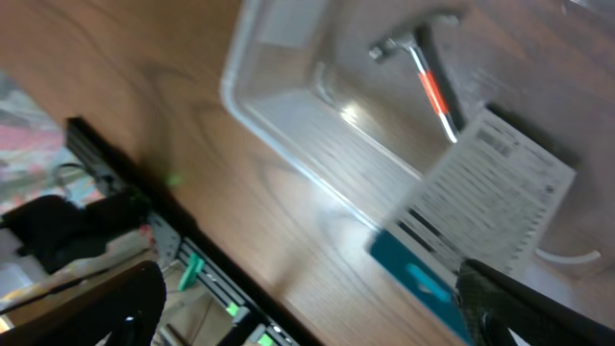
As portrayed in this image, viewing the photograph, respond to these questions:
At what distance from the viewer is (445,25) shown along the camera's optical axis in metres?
0.24

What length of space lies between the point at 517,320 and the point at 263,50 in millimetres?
223

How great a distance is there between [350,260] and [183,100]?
28.7cm

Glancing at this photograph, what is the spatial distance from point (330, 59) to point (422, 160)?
125mm

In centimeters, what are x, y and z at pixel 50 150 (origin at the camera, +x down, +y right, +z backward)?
(-6.7, -80.5, -97.7)

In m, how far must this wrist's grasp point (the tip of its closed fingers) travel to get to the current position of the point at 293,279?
0.32

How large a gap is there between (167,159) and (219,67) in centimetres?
17.1

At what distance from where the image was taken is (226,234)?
43.7 centimetres

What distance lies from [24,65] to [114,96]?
270 millimetres

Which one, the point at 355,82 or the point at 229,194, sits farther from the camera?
the point at 229,194

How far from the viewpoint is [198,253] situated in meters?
0.45

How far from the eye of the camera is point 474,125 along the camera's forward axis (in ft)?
0.71

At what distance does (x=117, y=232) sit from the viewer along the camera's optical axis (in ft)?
1.44

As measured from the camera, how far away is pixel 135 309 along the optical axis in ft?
0.27

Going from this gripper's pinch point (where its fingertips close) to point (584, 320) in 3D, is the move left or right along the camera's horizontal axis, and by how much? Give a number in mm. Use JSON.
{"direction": "right", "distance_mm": 54}

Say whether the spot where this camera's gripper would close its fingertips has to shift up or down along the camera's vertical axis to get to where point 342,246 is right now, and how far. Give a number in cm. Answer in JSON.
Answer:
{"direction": "down", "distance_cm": 4.9}

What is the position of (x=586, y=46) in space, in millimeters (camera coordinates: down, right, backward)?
(-83, 186, -204)

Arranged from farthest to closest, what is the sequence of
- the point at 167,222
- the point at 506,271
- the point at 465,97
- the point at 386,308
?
the point at 167,222 > the point at 386,308 > the point at 465,97 > the point at 506,271

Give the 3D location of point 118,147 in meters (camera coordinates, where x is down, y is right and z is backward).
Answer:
(-0.039, -0.302, -0.503)

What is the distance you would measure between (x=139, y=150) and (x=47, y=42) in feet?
0.84

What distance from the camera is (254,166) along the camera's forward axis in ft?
1.23

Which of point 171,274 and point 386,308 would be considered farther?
point 171,274

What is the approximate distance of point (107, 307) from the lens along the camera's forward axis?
0.228ft

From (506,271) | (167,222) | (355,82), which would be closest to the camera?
(506,271)

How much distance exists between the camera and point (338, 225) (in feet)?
1.12

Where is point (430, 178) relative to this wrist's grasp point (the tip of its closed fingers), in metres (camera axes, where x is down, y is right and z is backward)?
(-0.031, 0.080, -0.102)
